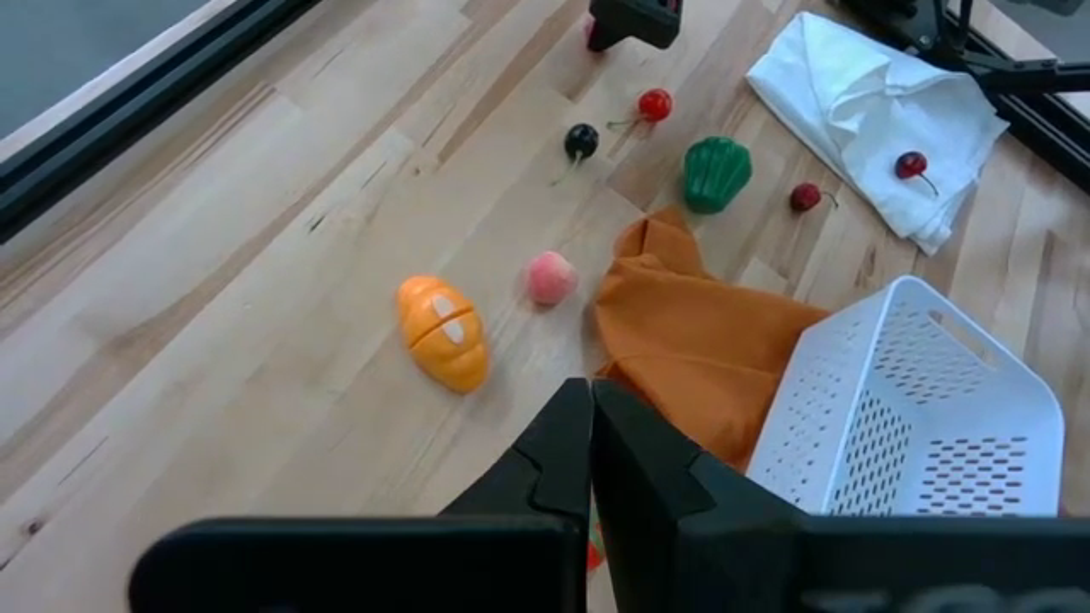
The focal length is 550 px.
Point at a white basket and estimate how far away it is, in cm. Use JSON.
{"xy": [913, 426], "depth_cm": 41.4}
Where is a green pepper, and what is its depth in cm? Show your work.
Location: (717, 159)
Edge pixels: (718, 137), (718, 211)
Span in pixels = 211 − 137 = 74 px
True span ≈ 5.4 cm
Distance from the camera = focal length × true span ÷ span in pixels = 550 × 5.4 ÷ 74 = 40.1 cm
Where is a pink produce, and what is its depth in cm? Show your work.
Location: (554, 278)
Edge pixels: (552, 252), (552, 303)
Span in pixels = 303 − 252 = 51 px
True span ≈ 3.2 cm
Distance from the camera = focal length × true span ÷ span in pixels = 550 × 3.2 ÷ 51 = 34.5 cm
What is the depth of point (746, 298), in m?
0.388
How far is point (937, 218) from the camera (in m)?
0.488
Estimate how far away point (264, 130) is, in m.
0.340
